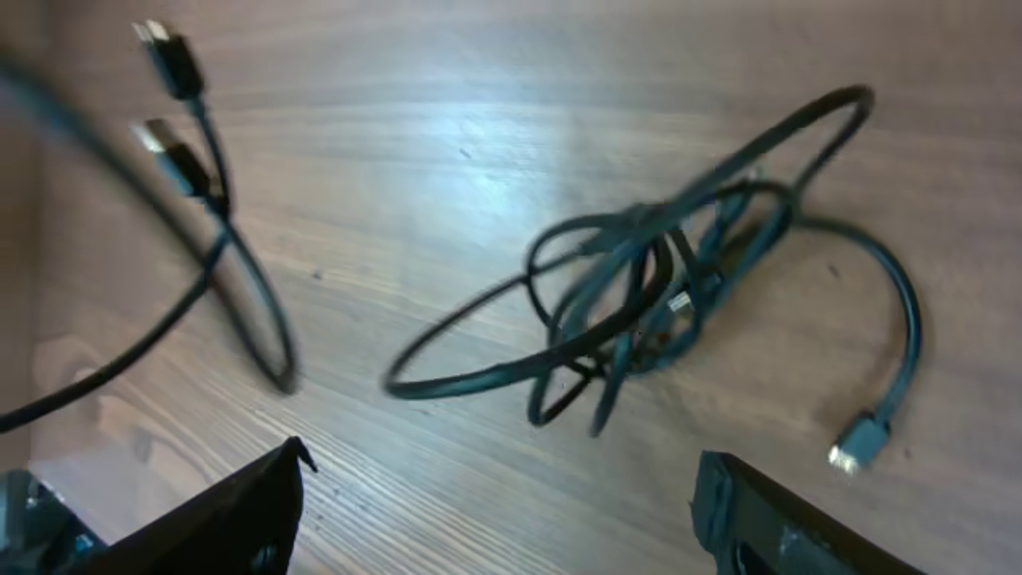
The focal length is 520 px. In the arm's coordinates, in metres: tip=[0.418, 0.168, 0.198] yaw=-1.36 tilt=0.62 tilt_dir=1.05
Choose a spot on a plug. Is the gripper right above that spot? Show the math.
Plug: at (864, 438)
Spot straight below the gripper: (690, 343)
Gap right in the picture ≈ 0.079 m
Gap up in the picture ≈ -0.039 m
Picture right, in the arm's axes = (cos(yaw), sin(yaw)) = (cos(-1.36), sin(-1.36)) = (0.209, -0.978)
Picture up, in the arm's axes = (-sin(yaw), cos(yaw)) = (0.978, 0.209)
Move = gap right × picture right + gap up × picture up = 0.079 × (0.209, -0.978) + (-0.039) × (0.978, 0.209) = (-0.022, -0.085) m
New position = tip + move = (0.418, 0.168) + (-0.022, -0.085) = (0.396, 0.083) m
Distance to move = √((-0.022)² + (-0.085)²) = 0.088 m
Lined up (within 0.02 m)? 0.088 ≥ 0.02, so no
